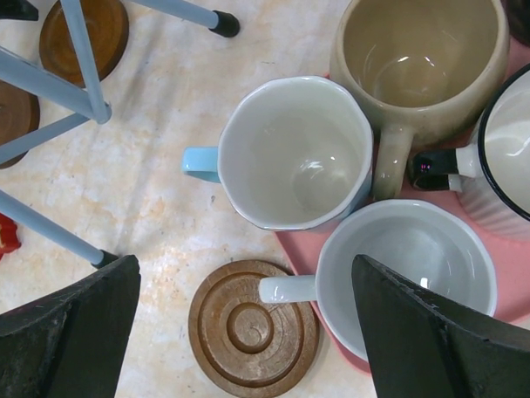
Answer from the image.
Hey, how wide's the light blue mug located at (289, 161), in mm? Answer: Roughly 82 millimetres
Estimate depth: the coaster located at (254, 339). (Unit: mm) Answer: Roughly 305 millimetres
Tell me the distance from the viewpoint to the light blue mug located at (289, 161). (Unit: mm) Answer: Roughly 279 millimetres
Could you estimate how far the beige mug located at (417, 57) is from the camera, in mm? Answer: Roughly 269 millimetres
